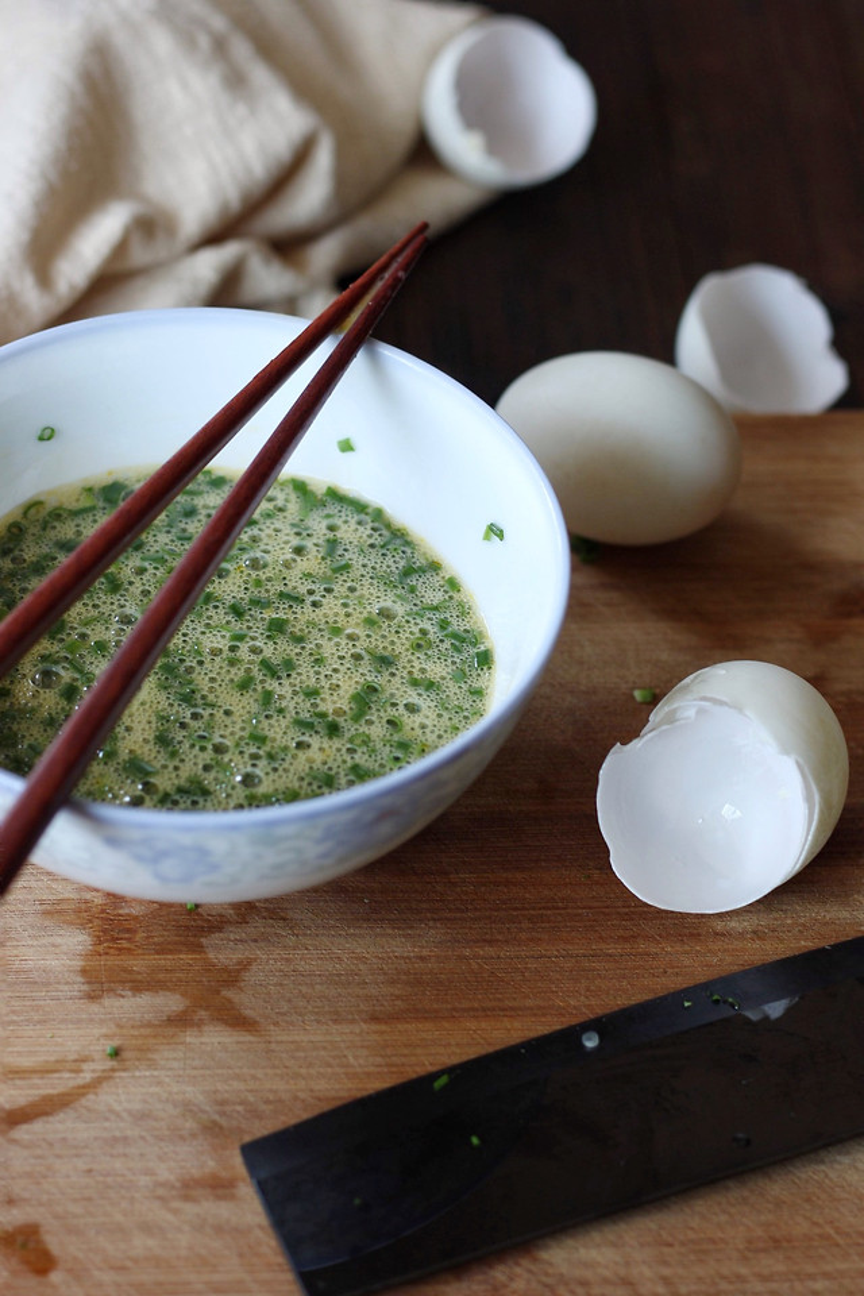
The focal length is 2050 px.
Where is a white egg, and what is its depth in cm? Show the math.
Location: (724, 789)
Endpoints: (627, 886), (818, 694)
Size in the image = √((818 - 627)² + (886 - 694)²) = 271 px
Physical size ≈ 5.2 cm
Distance = focal length × physical size / size in the image = 2050 × 5.2 / 271 = 39.3 cm
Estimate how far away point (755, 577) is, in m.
0.461
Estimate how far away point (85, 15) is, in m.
0.496
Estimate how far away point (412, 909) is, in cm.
39.2
